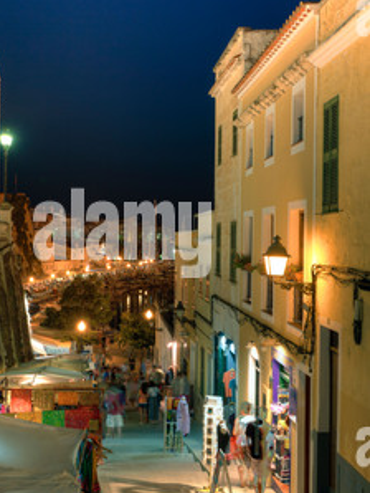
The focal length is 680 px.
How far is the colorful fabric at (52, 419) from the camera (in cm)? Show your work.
Endpoints: (41, 418), (64, 418)
Actual size ≈ 32.0 cm
Apparent size = 64 - 41 = 23 px
Depth = focal length × actual size / apparent size = 680 × 32.0 / 23 = 946.1 cm
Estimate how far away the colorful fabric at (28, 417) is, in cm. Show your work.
Endpoints: (14, 416), (42, 417)
Actual size ≈ 39.1 cm
Apparent size = √((42 - 14)² + (417 - 416)²) = 28 px
Depth = focal length × actual size / apparent size = 680 × 39.1 / 28 = 949.6 cm
